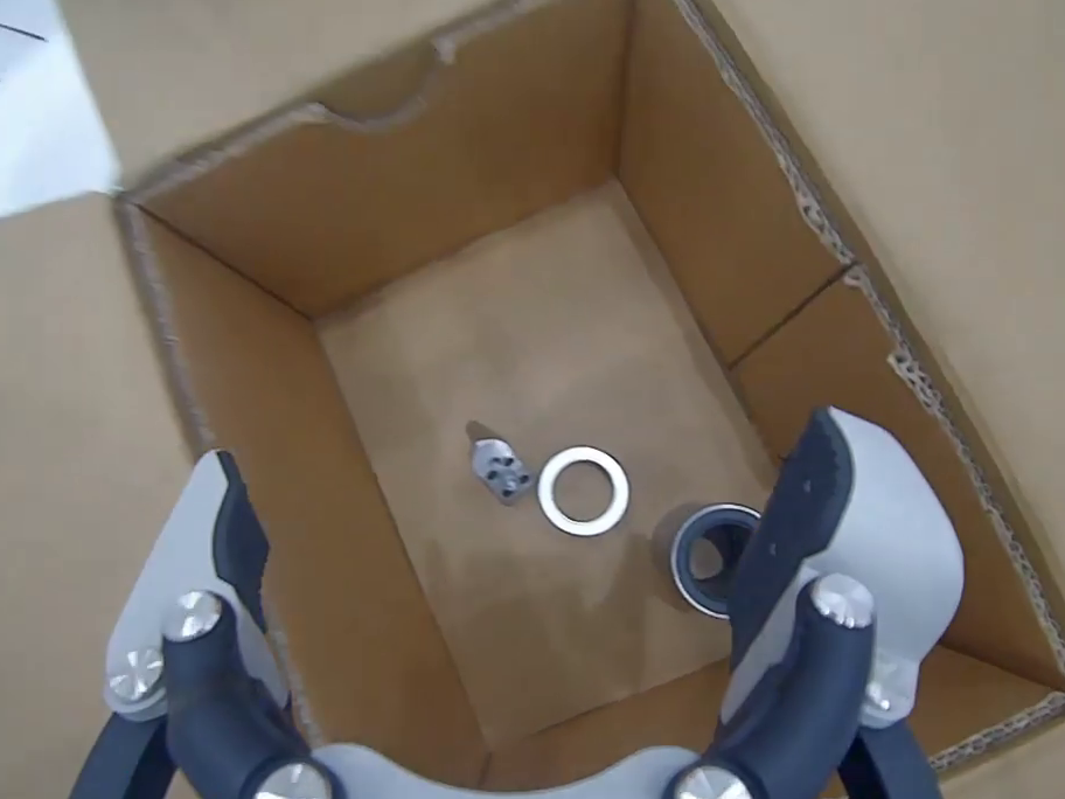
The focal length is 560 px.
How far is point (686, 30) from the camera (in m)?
0.21
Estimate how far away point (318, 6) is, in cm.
21.3
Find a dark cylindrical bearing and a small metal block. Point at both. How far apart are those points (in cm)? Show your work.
Dark cylindrical bearing: at (704, 557), depth ~ 32.1 cm
Small metal block: at (500, 470), depth ~ 32.3 cm
Gap across the image ~ 12.9 cm
Depth gap = 32.3 - 32.1 = 0.2 cm
Distance = sqrt(gap across the image**2 + depth gap**2) = sqrt(12.9**2 + 0.2**2) = 12.9 cm
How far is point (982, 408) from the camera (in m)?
0.16
